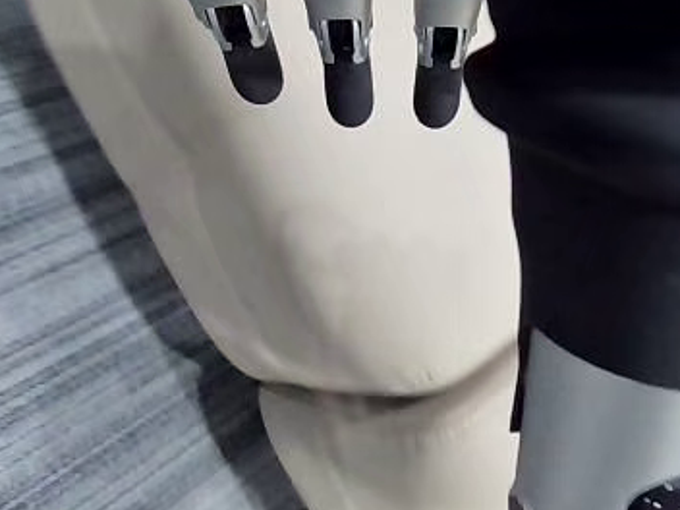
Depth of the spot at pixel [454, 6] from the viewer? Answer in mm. That's 127 mm.
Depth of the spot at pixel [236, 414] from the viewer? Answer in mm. That's 685 mm.
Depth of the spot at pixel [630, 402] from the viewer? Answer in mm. That's 62 mm.
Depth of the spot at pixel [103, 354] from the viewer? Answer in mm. That's 636 mm.
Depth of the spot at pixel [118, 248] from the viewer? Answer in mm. That's 646 mm.
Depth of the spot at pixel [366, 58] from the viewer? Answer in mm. That's 170 mm.
